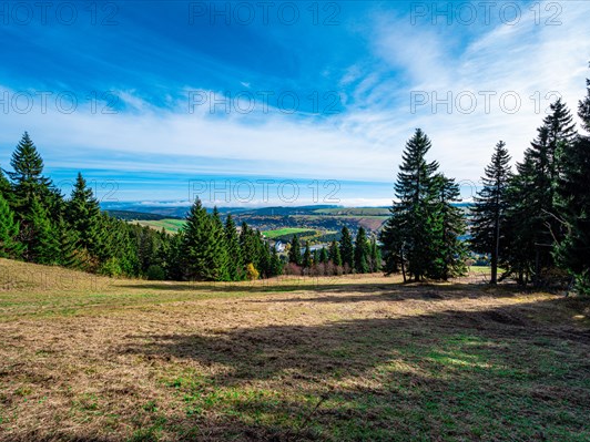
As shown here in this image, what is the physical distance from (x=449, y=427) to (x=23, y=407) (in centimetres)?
780

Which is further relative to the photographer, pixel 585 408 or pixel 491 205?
pixel 491 205

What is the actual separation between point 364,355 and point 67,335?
9688mm

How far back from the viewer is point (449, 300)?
65.2 ft

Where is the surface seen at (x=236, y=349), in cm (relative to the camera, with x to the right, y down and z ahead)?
(-183, 408, 858)

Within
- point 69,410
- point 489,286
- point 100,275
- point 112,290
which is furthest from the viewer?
point 100,275

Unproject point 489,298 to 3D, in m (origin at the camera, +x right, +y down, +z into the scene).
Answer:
(15.60, 6.23, 21.54)

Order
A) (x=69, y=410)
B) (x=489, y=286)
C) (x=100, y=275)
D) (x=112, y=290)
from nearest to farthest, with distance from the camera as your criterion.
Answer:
(x=69, y=410)
(x=112, y=290)
(x=489, y=286)
(x=100, y=275)

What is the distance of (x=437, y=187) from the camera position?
98.9ft

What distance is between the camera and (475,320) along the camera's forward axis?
1451 cm

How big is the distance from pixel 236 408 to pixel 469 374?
6.64 metres

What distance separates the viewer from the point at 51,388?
218 inches

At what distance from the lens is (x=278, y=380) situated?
662 cm

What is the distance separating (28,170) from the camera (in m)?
39.3

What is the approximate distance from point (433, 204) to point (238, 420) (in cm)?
3076

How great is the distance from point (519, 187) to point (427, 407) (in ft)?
97.0

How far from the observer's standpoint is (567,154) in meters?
16.9

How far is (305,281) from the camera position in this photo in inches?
1484

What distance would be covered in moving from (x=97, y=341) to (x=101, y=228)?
43950 millimetres

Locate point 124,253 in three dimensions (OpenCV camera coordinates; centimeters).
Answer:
(-3627, 691, 5814)

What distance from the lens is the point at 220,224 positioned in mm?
52572

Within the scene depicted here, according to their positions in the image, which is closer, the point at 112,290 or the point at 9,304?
the point at 9,304

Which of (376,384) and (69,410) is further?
(376,384)
